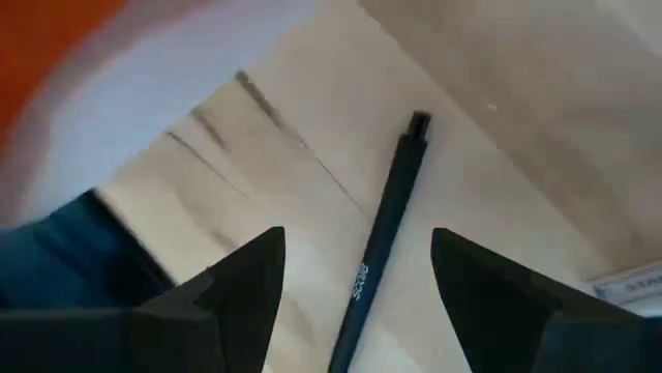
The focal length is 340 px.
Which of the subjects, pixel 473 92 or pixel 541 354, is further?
pixel 473 92

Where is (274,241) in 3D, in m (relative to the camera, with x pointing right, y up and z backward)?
(-0.015, -0.015, -0.090)

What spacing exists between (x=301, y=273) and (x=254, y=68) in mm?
96

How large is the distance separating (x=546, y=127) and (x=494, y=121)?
15 mm

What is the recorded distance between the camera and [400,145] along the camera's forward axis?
0.406 ft

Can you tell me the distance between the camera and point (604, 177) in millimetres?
104

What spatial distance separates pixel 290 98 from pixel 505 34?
0.08 meters

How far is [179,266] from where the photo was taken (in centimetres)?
20.1

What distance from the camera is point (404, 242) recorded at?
0.14 metres

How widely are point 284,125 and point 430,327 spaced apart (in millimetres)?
108

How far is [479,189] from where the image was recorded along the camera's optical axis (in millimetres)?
120

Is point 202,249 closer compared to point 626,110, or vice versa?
point 626,110

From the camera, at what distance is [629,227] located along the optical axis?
4.15 inches

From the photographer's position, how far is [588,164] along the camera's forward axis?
4.11 inches

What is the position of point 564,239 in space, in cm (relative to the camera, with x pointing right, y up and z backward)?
(8.0, -1.8, -11.4)

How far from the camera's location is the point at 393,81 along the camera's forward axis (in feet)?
0.39

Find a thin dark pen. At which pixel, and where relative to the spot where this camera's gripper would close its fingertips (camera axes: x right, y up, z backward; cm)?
[382, 250], offset (1.1, -0.7, -3.0)
